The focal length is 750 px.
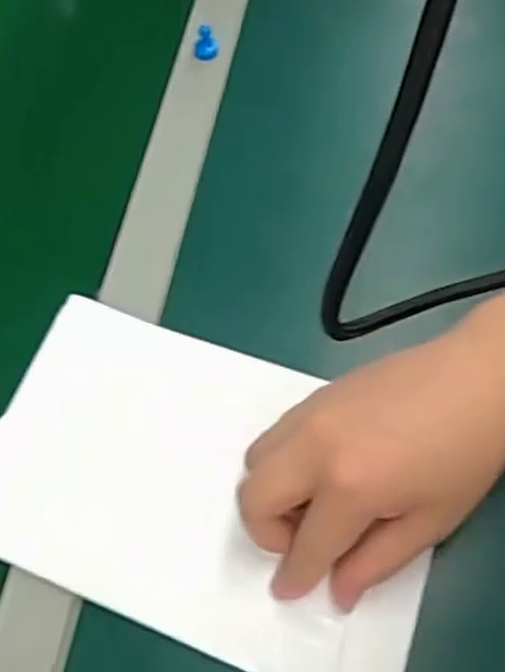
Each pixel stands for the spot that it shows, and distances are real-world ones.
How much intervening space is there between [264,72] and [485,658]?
485mm

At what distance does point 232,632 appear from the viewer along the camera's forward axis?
1.239 feet

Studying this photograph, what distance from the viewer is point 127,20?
925 mm

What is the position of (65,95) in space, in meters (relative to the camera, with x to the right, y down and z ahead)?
(-0.259, -0.334, 0.995)

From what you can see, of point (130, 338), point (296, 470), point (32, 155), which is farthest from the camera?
point (32, 155)

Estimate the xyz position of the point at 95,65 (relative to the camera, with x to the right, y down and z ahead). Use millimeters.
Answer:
(-214, -368, 975)

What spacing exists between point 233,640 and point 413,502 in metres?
0.117

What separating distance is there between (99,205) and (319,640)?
54.3cm

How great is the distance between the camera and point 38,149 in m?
0.748

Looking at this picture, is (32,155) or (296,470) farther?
(32,155)

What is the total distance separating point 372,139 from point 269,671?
47.7 cm

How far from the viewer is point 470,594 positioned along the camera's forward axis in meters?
0.403

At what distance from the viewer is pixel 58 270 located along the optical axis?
781mm

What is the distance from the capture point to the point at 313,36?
0.631m

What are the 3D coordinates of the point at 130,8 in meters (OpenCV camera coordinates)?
(-0.155, -0.418, 0.911)

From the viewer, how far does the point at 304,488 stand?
1.135 feet

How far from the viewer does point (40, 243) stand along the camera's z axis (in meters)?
0.770

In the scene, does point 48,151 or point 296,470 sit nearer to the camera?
point 296,470

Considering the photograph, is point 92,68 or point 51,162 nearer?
point 51,162

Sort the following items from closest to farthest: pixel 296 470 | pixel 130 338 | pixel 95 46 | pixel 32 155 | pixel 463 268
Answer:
pixel 296 470
pixel 130 338
pixel 32 155
pixel 95 46
pixel 463 268

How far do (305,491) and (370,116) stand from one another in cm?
43.7

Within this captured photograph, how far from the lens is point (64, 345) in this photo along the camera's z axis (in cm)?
42.7

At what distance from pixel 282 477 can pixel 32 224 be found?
0.510 metres
